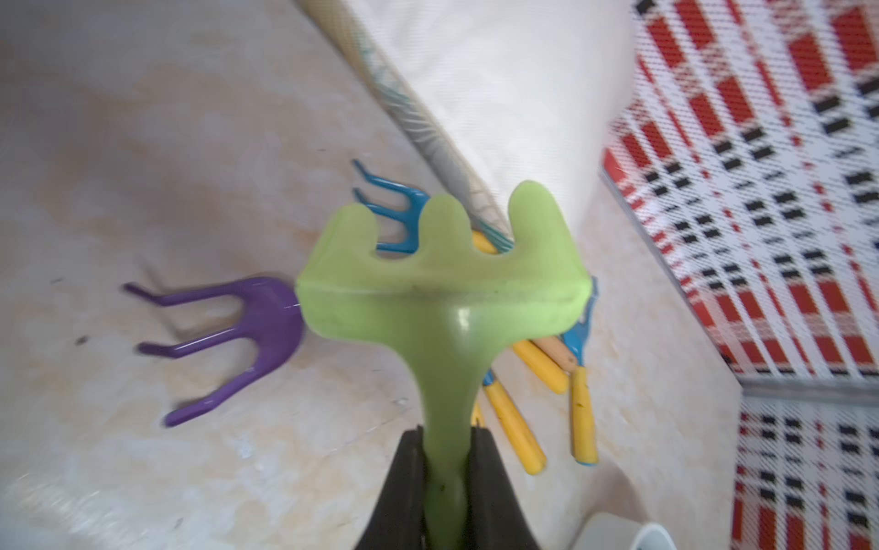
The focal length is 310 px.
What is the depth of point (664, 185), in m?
0.548
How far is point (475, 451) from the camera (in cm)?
8.2
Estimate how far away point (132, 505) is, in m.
0.183
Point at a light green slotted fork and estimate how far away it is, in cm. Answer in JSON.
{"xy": [447, 304], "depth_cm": 7.2}
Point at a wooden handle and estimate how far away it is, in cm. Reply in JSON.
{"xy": [517, 430], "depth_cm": 30.9}
